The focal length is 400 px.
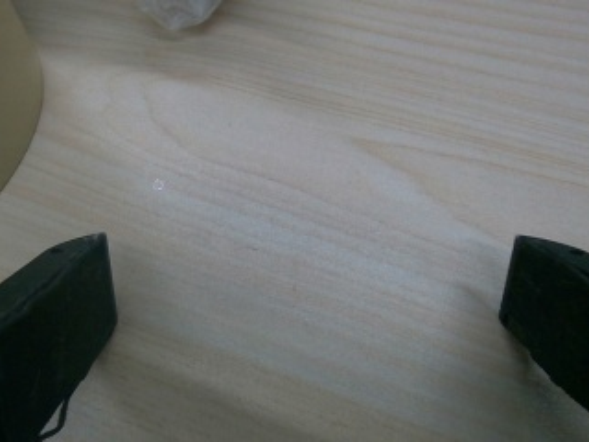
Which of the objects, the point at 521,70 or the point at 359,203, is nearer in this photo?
the point at 359,203

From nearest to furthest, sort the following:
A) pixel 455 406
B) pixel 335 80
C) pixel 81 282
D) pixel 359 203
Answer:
pixel 81 282 < pixel 455 406 < pixel 359 203 < pixel 335 80

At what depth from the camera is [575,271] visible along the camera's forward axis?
0.07 meters

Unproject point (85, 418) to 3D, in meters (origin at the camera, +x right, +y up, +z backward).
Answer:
(-0.046, -0.043, -0.084)

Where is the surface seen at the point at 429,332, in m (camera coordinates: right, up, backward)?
(0.032, -0.026, -0.097)

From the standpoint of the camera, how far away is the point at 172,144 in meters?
0.12

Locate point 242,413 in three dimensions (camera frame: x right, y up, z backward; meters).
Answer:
(-0.012, -0.042, -0.087)

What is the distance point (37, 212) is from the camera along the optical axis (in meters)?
0.11

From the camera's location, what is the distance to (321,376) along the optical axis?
91 millimetres

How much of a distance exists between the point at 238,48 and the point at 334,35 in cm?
3.4

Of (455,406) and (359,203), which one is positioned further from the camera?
(359,203)

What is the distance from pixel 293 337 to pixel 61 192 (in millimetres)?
76

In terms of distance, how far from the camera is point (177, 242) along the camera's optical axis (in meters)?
0.10

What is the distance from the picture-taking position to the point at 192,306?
97mm

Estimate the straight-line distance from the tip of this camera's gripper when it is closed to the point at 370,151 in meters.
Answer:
0.04

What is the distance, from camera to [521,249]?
0.08 metres

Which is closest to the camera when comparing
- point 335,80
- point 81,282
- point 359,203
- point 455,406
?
point 81,282

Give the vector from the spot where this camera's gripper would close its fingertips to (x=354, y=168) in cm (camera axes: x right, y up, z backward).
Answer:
(1.5, 2.2, -0.5)

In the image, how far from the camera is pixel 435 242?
108mm

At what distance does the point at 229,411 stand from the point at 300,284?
3.3 cm

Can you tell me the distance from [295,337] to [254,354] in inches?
0.40

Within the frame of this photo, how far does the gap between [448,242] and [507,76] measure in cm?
6.8

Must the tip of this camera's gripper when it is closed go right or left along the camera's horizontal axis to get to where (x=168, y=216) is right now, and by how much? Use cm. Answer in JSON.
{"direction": "left", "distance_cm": 3.6}

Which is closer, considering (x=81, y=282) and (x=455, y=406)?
(x=81, y=282)

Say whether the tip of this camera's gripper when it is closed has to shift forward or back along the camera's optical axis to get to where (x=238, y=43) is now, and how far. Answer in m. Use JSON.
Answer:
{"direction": "forward", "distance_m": 0.027}

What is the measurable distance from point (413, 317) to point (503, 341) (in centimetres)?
2.1

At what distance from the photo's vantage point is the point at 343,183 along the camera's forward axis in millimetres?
115
